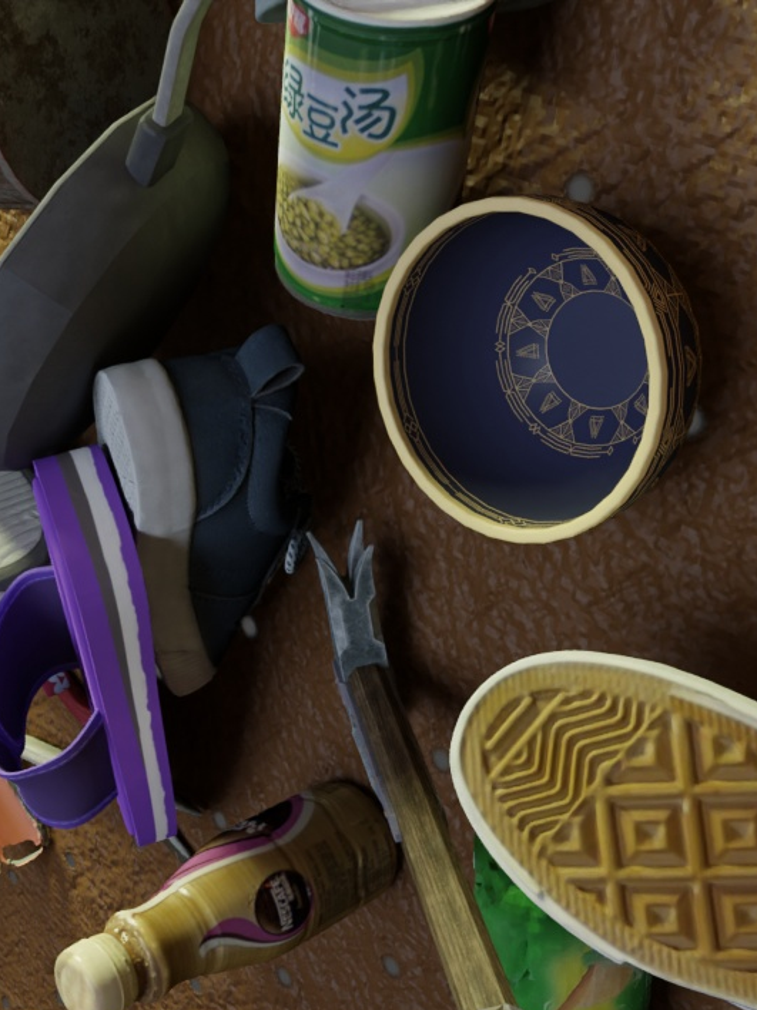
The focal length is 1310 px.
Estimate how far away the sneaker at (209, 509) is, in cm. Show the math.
Edges: (118, 364), (203, 687)
Actual size parallel to the image plane ≈ 14.9 cm
Size in the image = √((203 − 118)² + (687 − 364)²) = 334 px
Distance from the camera = focal length × actual size ÷ size in the image = 1310 × 14.9 ÷ 334 = 58.4 cm
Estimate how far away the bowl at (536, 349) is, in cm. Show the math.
Edges: (536, 197), (536, 544)
Actual size parallel to the image plane ≈ 11.7 cm
Size in the image = 544 − 197 = 347 px
Distance from the camera = focal length × actual size ÷ size in the image = 1310 × 11.7 ÷ 347 = 44.2 cm
